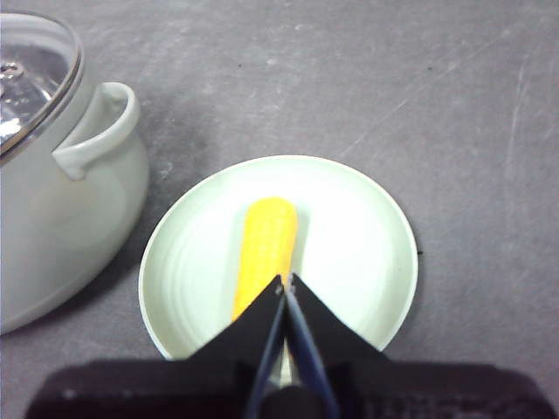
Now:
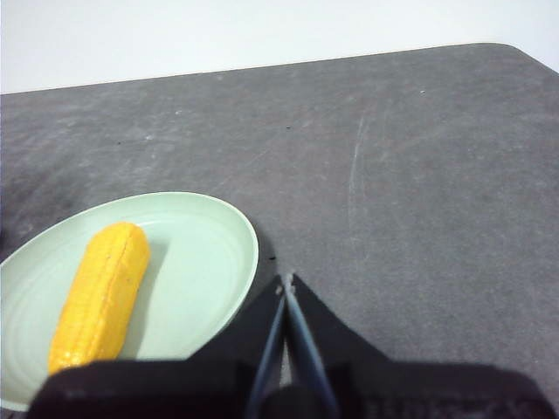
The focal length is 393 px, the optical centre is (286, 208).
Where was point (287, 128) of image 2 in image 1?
[429, 70]
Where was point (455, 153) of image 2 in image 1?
out of view
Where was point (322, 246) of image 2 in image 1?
[475, 248]
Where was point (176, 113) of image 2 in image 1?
[297, 28]
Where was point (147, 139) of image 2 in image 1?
[269, 64]
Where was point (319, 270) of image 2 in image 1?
[471, 277]
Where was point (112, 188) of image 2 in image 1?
[242, 130]
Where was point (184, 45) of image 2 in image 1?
out of view
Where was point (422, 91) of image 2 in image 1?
out of view
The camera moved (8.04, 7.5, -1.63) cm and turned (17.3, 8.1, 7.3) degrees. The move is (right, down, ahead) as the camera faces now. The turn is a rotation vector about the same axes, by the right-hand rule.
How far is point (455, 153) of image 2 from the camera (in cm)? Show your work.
Match in image 1: out of view, so can't triangulate
Estimated depth ≈ 40.7 cm
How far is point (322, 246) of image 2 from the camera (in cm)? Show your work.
Match in image 1: (475, 248)
Lens distortion: small
Corrected for the turn = (475, 248) rotated by (-17.3, -8.1, -7.3) degrees = (432, 347)
Parallax in x = 432 - 322 = 110 px
Pixels from centre = 432 - 286 = 146 px
Depth = (focal length · move right - pixels from centre · move ahead) / parallax = (393 · 8.04 - 146 · (-1.63)) / 110 = (3159.72 - (-237.98)) / 110 = 3397.7 / 110 = 30.9 cm
